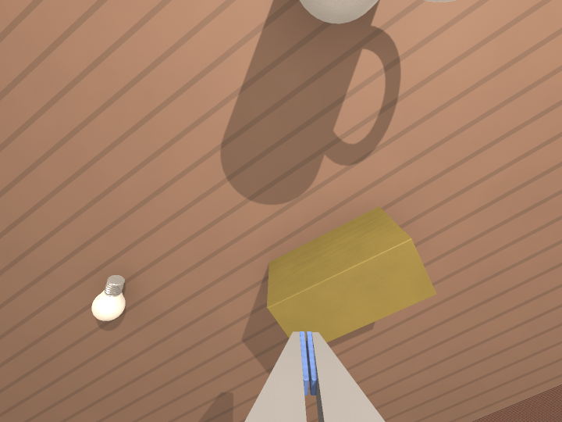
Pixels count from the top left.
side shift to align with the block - 3.5 centimetres right.
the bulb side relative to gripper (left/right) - Left.
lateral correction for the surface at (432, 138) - Right.
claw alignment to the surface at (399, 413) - 12.8 centimetres right / 24.5 centimetres down.
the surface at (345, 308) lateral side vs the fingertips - Right.
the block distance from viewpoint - 19.5 centimetres.
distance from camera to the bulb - 25.0 centimetres.
